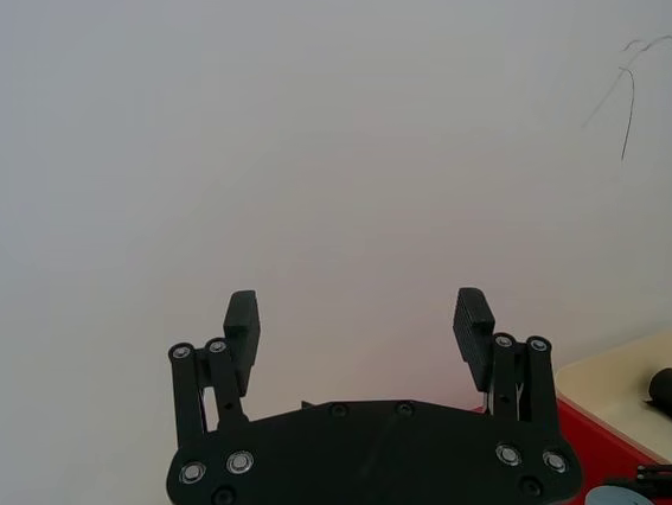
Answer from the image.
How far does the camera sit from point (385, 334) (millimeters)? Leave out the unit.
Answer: 494
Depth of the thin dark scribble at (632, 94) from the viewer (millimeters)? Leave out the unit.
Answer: 536
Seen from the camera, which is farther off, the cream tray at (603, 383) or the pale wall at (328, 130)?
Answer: cream tray
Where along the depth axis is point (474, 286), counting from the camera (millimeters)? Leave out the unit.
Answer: 525
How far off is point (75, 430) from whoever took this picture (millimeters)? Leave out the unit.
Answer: 409
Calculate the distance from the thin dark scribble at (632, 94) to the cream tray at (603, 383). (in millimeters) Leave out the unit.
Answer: 359
